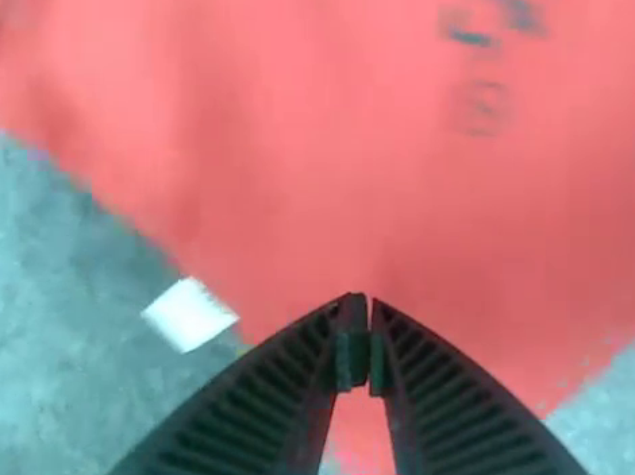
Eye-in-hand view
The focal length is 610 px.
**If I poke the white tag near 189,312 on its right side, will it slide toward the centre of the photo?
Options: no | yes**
no

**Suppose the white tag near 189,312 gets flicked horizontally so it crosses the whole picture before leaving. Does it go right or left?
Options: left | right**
right

